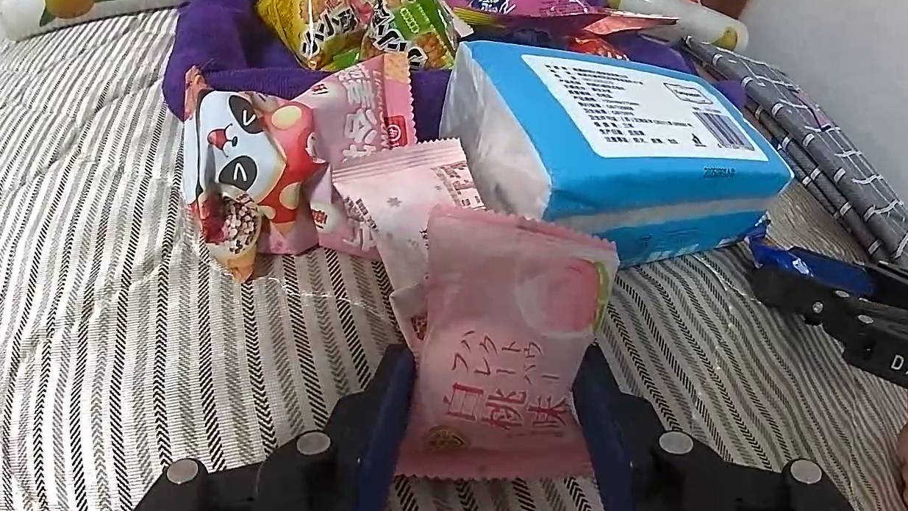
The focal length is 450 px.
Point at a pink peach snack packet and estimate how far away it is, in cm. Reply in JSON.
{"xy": [519, 294], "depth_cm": 10.1}
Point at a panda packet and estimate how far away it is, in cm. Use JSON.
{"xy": [262, 158], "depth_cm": 11.5}
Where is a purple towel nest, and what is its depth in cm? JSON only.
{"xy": [220, 35], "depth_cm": 17.4}
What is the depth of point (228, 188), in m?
0.118
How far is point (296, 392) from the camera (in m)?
0.116
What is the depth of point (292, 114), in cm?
12.3
